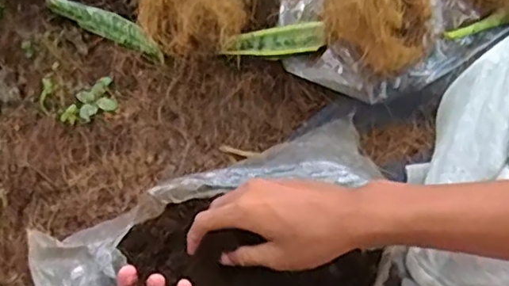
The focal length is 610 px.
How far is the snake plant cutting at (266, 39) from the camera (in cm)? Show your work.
Opposite edges: (221, 50), (325, 35)
Physical size ≈ 11.7 cm
Apparent size = √((325 - 221)² + (50 - 35)²) = 105 px
Distance = focal length · physical size / apparent size = 610 · 11.7 / 105 = 68.0 cm
